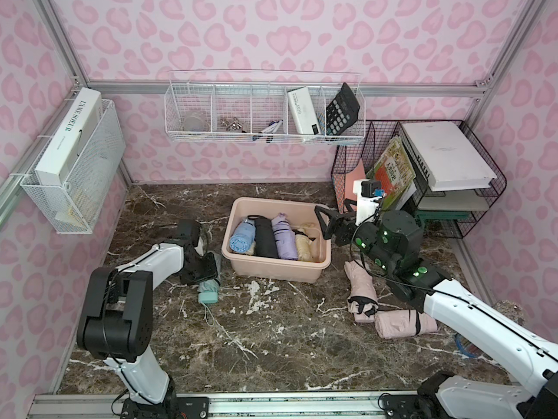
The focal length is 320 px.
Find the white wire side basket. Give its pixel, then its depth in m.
(71, 189), 0.709 m
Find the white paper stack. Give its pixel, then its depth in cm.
(447, 158), 95.3 cm
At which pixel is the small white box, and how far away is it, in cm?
(302, 110), 93.1 cm
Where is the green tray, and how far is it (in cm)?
(420, 215), 99.3 cm
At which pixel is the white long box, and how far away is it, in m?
(62, 153), 0.687 m
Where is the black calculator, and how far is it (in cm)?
(339, 114), 93.9 cm
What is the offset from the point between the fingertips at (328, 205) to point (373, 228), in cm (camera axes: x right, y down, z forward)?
7.4, 4.7, -9.5
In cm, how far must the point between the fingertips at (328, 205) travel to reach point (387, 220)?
19.4
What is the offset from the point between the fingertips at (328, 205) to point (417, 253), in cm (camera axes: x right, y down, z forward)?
13.2, 8.8, -16.3
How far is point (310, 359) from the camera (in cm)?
82.9
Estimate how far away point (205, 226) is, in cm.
110.5
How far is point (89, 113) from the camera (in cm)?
76.0
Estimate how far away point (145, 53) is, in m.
0.915
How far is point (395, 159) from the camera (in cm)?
103.7
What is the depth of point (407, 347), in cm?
85.1
